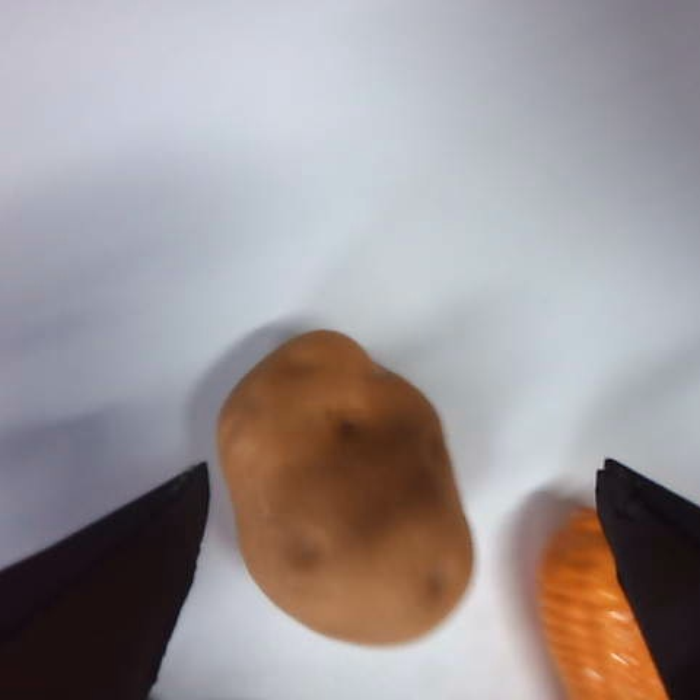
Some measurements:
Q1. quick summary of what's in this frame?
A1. A brown potato sits on a white surface between two black gripper fingers, with a ridged orange object partly hidden at the lower right.

Q2. how far do the fingers have to go forward to get to the potato at x=346, y=489
A2. approx. 29 millimetres

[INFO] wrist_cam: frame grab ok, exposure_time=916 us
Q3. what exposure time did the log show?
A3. 916 us

Q4. In the approach direction, what's the distance between the fingertips and the point at x=592, y=621?
A4. approx. 39 millimetres

Q5. In end-effector terms, how much left/right and up/down until the tool tip points at the point at x=592, y=621?
A5. right by 54 millimetres and down by 70 millimetres

Q6. Vertical offset of the potato at x=346, y=489 w.r.t. gripper axis, gripper frame.
A6. down by 19 millimetres

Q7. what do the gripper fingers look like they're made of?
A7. They look like black plastic or rubber.

